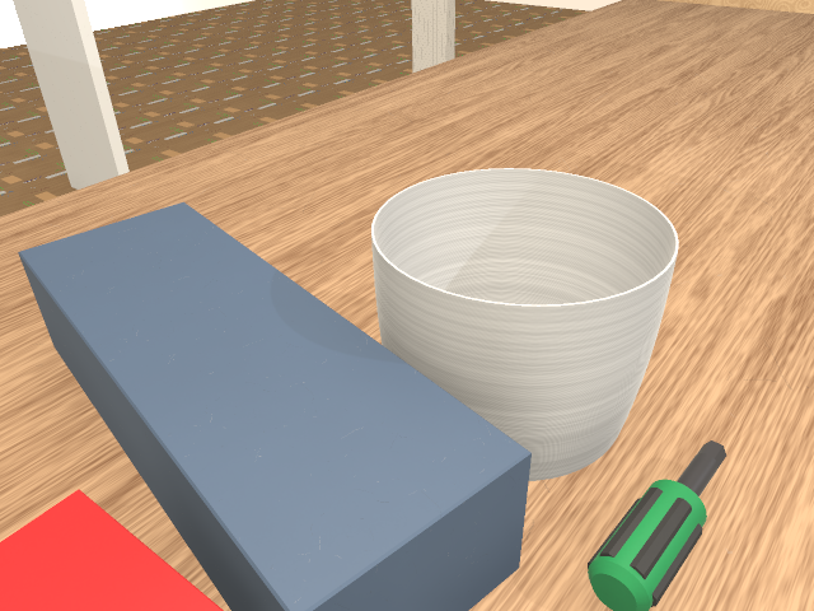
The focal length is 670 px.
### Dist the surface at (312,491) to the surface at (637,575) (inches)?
4.3

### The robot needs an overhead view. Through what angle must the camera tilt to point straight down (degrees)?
57

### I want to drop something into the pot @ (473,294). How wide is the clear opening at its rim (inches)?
4.7

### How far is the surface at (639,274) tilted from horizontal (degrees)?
88

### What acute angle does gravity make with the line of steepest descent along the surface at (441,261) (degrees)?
3

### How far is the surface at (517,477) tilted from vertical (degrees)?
0

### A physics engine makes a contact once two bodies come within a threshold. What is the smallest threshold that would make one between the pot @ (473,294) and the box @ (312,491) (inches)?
0.3

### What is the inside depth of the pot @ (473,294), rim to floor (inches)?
3.4

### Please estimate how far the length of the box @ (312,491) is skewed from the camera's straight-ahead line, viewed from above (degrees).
39

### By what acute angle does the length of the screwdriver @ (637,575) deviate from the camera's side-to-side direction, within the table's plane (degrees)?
48

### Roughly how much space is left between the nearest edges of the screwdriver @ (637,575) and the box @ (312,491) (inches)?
0.9

